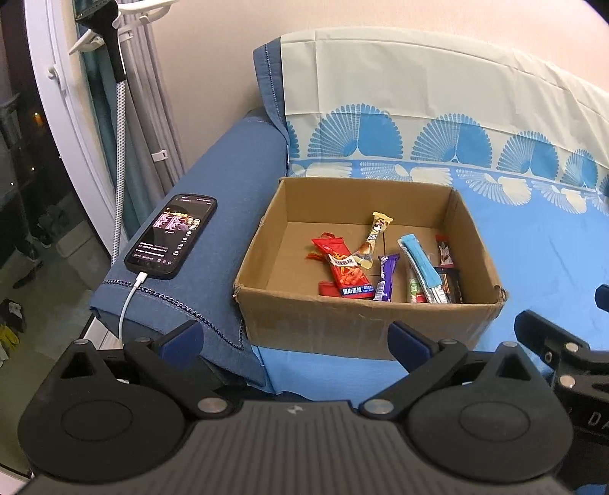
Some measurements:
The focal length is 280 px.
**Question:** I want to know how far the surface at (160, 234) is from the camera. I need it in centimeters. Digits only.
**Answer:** 35.2

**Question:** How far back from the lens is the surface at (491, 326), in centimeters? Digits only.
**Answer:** 39.3

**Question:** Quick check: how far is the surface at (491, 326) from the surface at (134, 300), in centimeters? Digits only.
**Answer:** 53.8

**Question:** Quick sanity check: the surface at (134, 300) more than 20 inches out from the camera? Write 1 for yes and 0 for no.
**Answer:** 0

